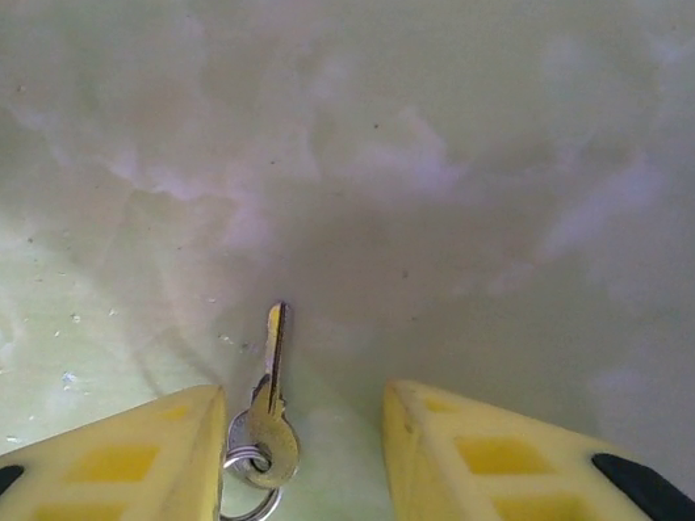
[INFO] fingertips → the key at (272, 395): 0.008 m
